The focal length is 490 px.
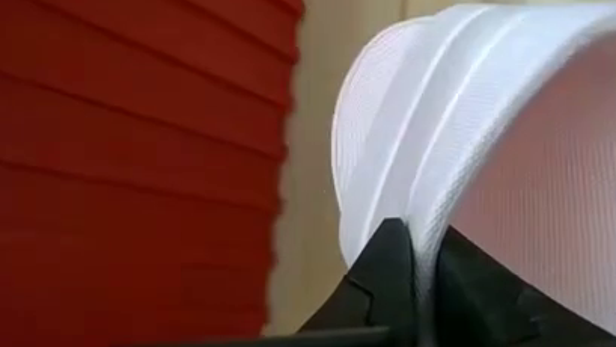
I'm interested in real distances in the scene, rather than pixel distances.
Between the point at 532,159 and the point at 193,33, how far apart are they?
0.18 meters

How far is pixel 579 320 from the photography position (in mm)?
59

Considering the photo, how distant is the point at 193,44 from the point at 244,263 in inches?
4.62

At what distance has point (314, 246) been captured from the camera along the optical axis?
0.28 meters

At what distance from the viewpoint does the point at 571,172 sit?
13.6 cm

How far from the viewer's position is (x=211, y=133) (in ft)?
0.85

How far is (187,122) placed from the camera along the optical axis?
0.810ft

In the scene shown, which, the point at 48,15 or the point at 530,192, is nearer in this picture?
the point at 530,192

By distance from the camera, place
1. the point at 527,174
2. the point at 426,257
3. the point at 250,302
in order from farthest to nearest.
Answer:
the point at 250,302 → the point at 527,174 → the point at 426,257

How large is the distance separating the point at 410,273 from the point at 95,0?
0.19 meters

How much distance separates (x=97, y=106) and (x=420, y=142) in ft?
0.51

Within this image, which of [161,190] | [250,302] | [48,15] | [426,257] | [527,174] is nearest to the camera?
[426,257]

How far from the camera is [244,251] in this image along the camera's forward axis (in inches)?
10.79

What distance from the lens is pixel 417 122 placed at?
11.3 cm

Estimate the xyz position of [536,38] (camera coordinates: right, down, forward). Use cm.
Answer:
(4.6, -2.7, 9.2)

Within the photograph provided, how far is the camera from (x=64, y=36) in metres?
0.20

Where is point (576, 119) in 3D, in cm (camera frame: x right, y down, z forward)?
(7.7, -1.5, 13.1)

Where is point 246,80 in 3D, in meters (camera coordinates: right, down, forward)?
(-0.033, -0.052, 0.277)

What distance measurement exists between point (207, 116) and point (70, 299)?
10.1cm

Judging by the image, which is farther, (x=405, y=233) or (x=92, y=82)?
(x=92, y=82)

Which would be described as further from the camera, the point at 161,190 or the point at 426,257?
the point at 161,190

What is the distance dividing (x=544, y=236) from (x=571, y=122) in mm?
34

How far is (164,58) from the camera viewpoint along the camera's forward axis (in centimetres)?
23.7
